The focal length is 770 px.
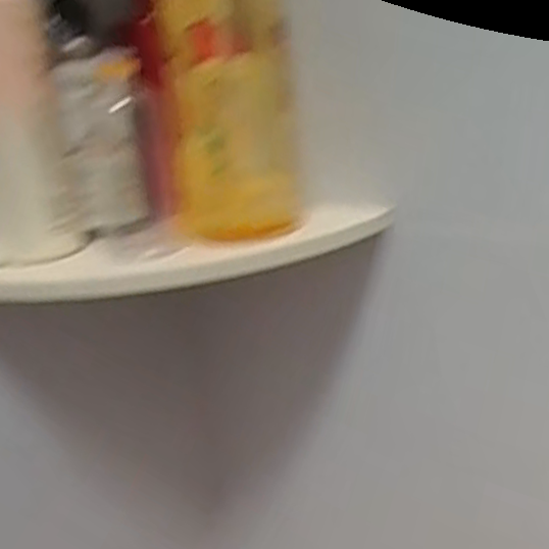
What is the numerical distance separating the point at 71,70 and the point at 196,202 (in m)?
0.134

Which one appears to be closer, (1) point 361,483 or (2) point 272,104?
(2) point 272,104

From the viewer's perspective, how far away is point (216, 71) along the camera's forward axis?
1.877 feet

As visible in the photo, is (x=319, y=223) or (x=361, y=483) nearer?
(x=319, y=223)

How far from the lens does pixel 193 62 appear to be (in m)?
0.554

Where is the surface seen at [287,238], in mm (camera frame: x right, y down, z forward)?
(9, -27, 585)

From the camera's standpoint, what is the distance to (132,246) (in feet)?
1.790

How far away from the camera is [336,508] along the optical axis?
1.001 metres

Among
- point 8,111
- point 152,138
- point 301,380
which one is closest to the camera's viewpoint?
point 8,111

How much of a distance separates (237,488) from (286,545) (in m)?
0.119

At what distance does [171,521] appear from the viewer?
86.3 centimetres

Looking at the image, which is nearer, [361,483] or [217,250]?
[217,250]

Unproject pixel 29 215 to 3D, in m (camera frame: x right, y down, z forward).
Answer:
(-0.177, -0.042, 0.554)

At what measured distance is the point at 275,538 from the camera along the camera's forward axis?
957mm

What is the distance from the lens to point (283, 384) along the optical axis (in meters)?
0.937

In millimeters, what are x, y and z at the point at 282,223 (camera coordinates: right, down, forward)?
(6, -39, 601)

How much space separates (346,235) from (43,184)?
0.740 ft

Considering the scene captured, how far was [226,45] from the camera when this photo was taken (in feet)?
1.879

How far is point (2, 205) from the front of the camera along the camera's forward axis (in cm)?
55.0

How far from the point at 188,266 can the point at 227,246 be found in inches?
1.60

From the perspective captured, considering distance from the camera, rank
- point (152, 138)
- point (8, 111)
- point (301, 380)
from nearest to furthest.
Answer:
point (8, 111) → point (152, 138) → point (301, 380)

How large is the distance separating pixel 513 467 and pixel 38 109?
2.689 ft

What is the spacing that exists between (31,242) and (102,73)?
0.432ft
